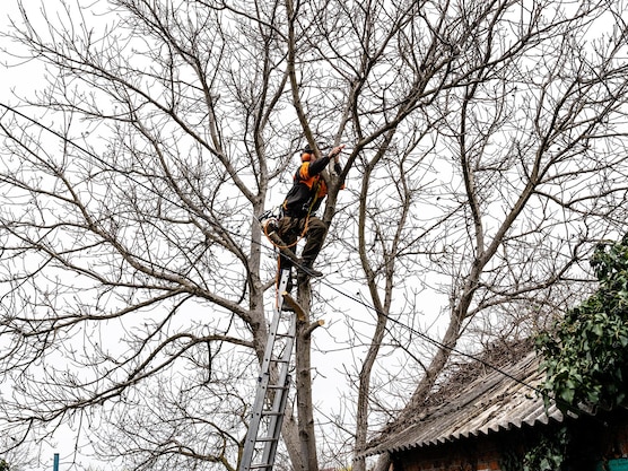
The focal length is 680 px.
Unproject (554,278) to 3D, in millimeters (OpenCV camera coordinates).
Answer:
(3617, 647, 10226)

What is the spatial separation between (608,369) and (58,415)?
8421 millimetres

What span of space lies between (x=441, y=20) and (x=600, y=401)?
5688 millimetres

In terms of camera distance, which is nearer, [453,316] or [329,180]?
[329,180]

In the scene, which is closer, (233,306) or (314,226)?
(314,226)

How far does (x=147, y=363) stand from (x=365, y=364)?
3.69m

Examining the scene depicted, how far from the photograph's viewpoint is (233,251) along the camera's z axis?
39.5 feet

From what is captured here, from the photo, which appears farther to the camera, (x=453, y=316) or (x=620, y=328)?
(x=453, y=316)

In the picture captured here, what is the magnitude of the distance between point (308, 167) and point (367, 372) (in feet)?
15.6

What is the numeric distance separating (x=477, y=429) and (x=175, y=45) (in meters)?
7.69

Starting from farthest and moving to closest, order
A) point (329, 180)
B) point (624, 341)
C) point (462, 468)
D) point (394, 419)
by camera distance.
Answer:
1. point (394, 419)
2. point (329, 180)
3. point (462, 468)
4. point (624, 341)

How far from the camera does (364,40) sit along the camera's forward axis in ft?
31.2

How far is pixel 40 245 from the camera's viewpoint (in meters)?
11.0

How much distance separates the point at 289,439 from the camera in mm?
11192

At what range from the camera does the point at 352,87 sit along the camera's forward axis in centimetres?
1008

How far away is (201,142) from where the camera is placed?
39.6 feet

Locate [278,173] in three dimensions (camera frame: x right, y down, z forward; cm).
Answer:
(-72, -125, 1362)

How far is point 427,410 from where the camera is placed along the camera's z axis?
10507 mm

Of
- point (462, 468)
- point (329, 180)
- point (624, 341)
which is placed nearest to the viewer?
point (624, 341)

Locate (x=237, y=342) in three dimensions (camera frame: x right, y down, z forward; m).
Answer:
(-1.36, 1.92, 12.07)

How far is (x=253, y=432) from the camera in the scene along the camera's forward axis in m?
6.61

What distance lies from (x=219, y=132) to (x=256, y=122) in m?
0.88

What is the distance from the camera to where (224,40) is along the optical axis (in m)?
11.8
